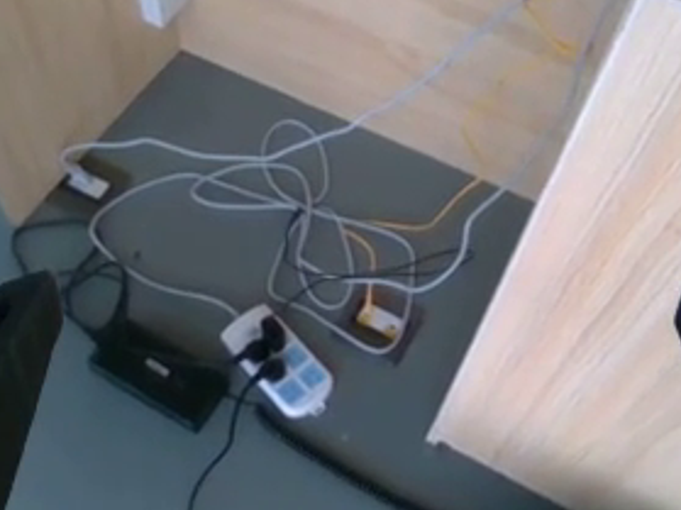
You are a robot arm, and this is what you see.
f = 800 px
I need to know which is nearer the camera, pixel (x=294, y=123) or pixel (x=379, y=369).
A. pixel (x=294, y=123)
B. pixel (x=379, y=369)
B. pixel (x=379, y=369)
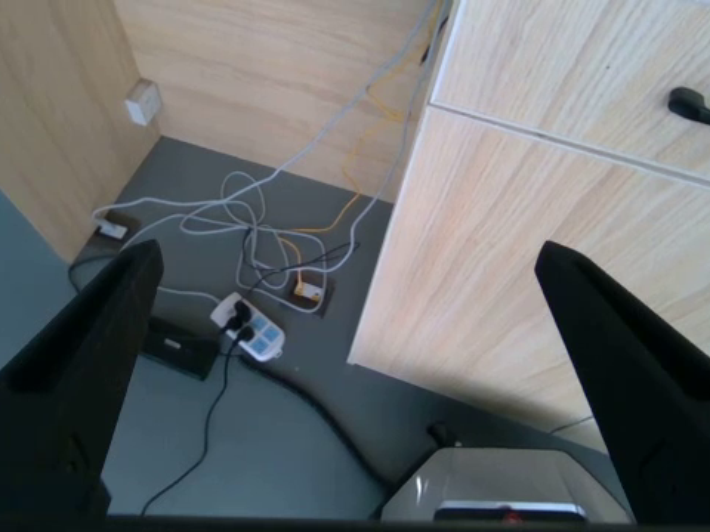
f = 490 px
I need to know which is nearer the camera, pixel (x=528, y=226) or pixel (x=246, y=287).
A. pixel (x=528, y=226)
B. pixel (x=246, y=287)
A. pixel (x=528, y=226)
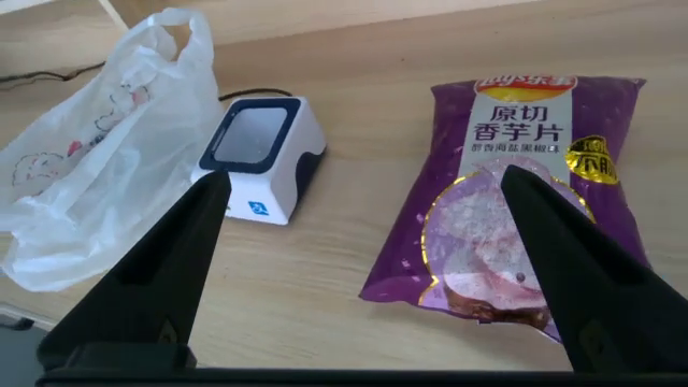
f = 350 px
I need to know which is nearer the camera, pixel (x=154, y=45) or pixel (x=217, y=186).
A. pixel (x=217, y=186)
B. pixel (x=154, y=45)
A. pixel (x=217, y=186)
